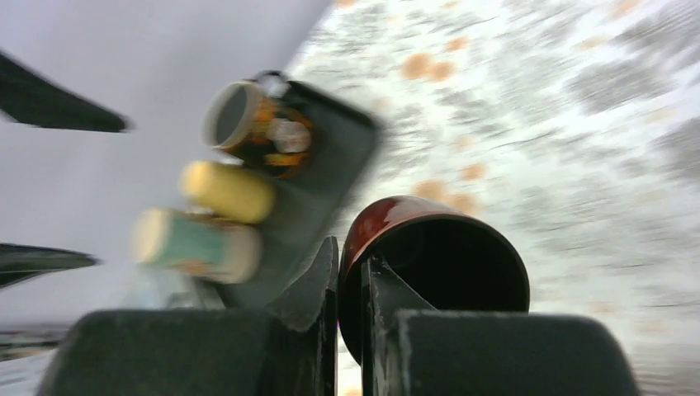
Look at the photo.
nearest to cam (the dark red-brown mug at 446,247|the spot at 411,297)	The spot at 411,297.
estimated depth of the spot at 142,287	68.0 centimeters.
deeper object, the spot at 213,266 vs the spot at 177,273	The spot at 177,273.
